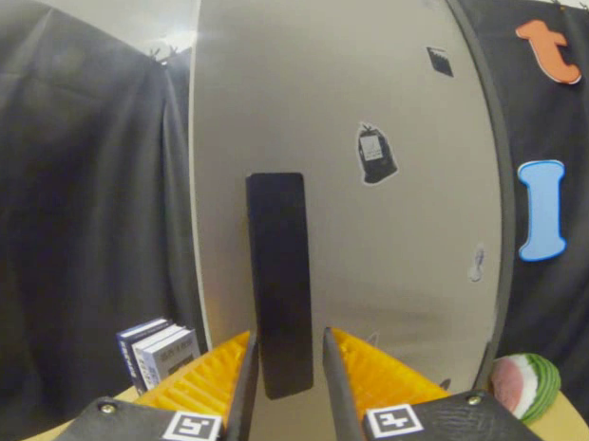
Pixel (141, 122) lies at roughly 92.9 centimetres from the camera.
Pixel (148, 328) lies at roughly 57.1 centimetres from the camera.
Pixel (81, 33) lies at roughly 61.2 centimetres from the camera.
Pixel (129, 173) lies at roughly 88.1 centimetres from the camera.
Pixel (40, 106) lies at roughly 53.2 centimetres from the camera.
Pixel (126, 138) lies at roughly 87.8 centimetres from the camera.
